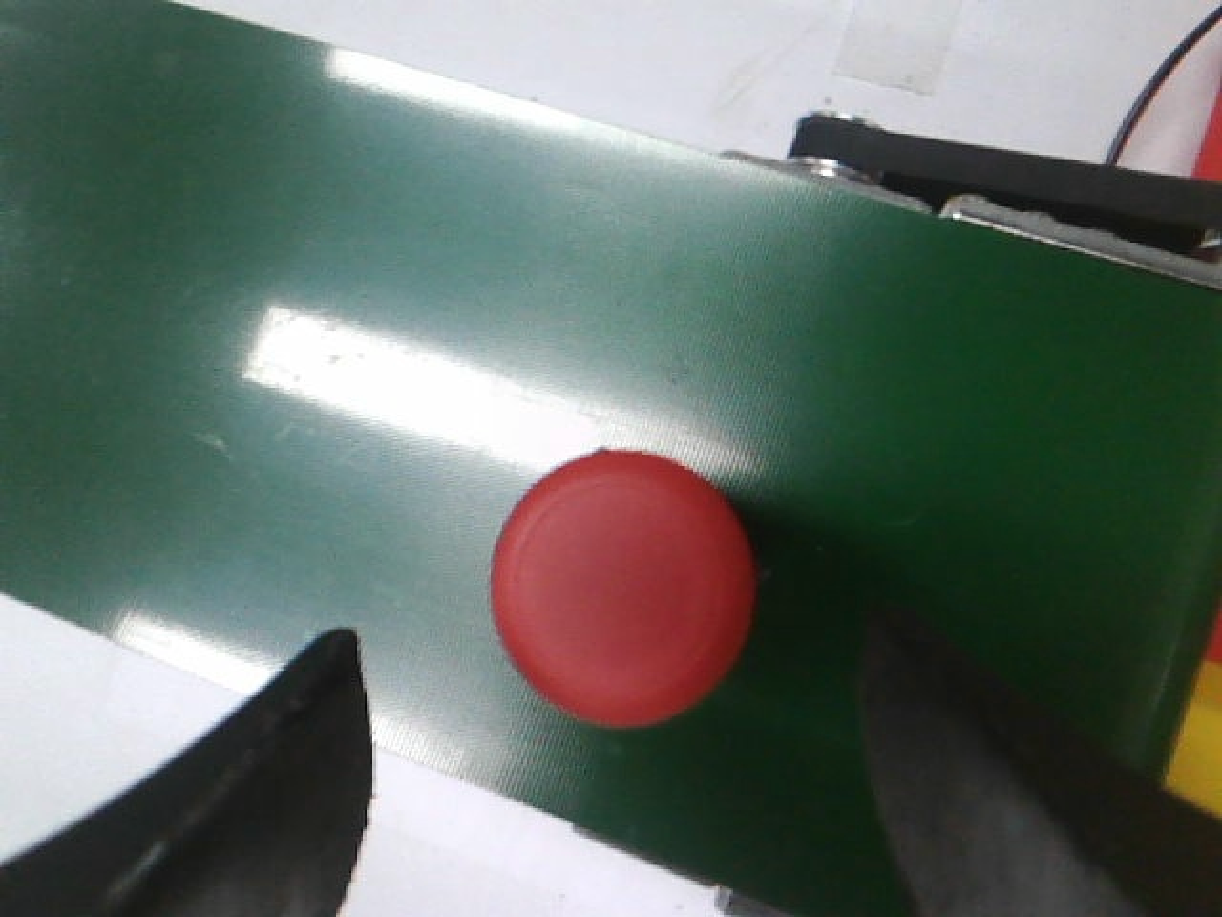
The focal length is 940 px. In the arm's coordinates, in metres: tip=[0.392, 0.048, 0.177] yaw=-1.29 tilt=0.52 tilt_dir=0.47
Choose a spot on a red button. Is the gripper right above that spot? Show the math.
Red button: pixel (621, 564)
Spot straight below the gripper: (646, 672)
Error right in the image ≈ -0.004 m
Error up in the image ≈ 0.017 m
Image right, in the arm's axes = (cos(yaw), sin(yaw)) = (cos(-1.29), sin(-1.29)) = (0.277, -0.961)
Image up, in the arm's axes = (-sin(yaw), cos(yaw)) = (0.961, 0.277)
Move = error right * image right + error up * image up = -0.004 * (0.277, -0.961) + 0.017 * (0.961, 0.277) = (0.015, 0.009) m
New position = tip + move = (0.392, 0.048) + (0.015, 0.009) = (0.407, 0.057) m
Length of the move = sqrt(0.015^2 + 0.009^2) = 0.017 m
Lined up (within 0.02 m)? 0.017 < 0.02, so yes
